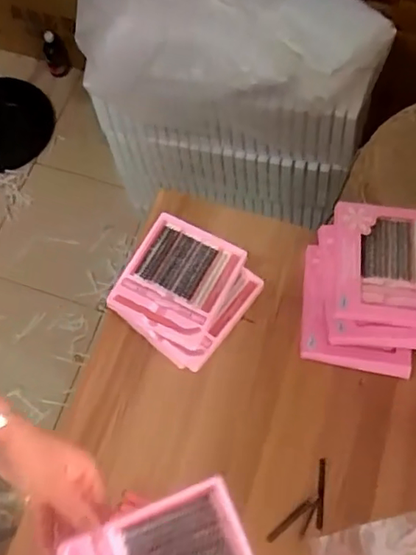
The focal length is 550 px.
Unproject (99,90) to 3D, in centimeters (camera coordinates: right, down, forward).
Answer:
(-20.3, -34.9, 101.4)

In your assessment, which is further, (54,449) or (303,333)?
(303,333)

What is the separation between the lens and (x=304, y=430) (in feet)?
2.365

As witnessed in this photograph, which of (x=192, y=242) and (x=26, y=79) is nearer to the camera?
(x=192, y=242)

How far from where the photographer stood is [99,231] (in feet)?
5.591

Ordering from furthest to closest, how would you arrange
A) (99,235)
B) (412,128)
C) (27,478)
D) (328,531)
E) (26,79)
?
(26,79) > (99,235) > (412,128) > (328,531) > (27,478)

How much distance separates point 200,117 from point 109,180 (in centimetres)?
74.8

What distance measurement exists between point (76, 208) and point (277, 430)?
47.72 inches

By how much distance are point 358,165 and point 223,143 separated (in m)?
0.369

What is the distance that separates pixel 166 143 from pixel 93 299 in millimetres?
563

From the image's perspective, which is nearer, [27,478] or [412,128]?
[27,478]

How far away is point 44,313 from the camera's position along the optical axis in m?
1.546

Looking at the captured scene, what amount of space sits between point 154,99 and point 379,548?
2.706ft

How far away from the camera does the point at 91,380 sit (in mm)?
752

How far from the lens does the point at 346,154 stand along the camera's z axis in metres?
1.115

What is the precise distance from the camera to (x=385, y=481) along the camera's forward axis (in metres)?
0.673

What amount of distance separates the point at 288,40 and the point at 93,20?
0.328 meters

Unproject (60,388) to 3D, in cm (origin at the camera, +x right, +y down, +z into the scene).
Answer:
(-40.5, 30.3, 147.2)

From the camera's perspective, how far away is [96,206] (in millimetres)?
1735

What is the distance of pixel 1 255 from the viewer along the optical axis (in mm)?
1634

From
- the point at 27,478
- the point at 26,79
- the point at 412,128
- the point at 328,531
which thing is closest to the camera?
the point at 27,478

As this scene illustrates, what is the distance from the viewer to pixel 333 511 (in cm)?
66.6

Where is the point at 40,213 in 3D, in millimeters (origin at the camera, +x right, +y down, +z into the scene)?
(-535, -203, 1722)
